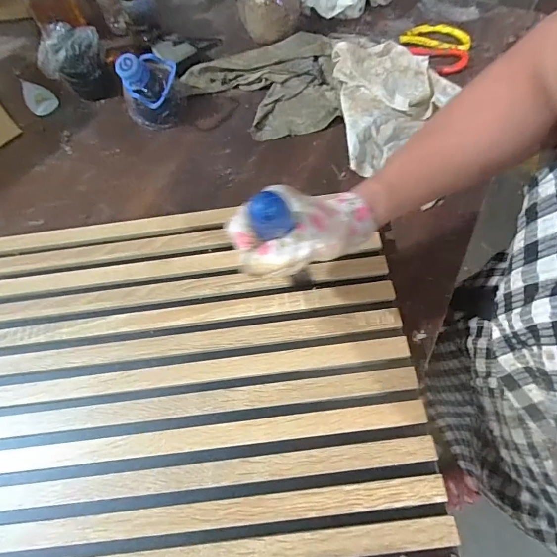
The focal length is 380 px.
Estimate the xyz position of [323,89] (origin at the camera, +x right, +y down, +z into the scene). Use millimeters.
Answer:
(67, -282, 570)

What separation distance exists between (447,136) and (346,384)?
23.8 centimetres

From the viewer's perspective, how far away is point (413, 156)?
32.5 centimetres

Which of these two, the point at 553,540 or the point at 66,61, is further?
the point at 66,61

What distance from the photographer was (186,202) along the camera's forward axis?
19.73 inches

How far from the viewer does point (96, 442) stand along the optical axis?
358 mm

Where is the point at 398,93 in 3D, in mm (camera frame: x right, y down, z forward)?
(166, -256, 529)

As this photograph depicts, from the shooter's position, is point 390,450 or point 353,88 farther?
point 353,88

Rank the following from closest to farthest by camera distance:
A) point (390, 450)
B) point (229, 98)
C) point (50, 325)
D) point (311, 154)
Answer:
1. point (390, 450)
2. point (50, 325)
3. point (311, 154)
4. point (229, 98)

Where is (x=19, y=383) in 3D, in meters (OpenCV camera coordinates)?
(-0.263, 0.106, 0.388)

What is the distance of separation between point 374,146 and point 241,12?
0.307 m

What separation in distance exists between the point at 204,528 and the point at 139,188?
1.323 feet

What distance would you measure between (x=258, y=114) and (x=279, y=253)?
355 millimetres

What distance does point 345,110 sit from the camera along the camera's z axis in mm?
528

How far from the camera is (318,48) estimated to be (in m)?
0.591

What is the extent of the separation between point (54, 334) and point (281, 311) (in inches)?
9.60

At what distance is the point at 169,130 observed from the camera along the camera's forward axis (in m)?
0.557

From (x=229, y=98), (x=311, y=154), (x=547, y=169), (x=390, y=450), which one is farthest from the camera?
(x=229, y=98)

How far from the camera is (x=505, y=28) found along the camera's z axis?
1.966 feet

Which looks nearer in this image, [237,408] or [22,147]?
[237,408]

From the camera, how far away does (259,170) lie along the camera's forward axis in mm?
516

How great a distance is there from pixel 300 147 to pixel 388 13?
0.318 metres

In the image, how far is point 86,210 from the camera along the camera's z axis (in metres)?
0.506
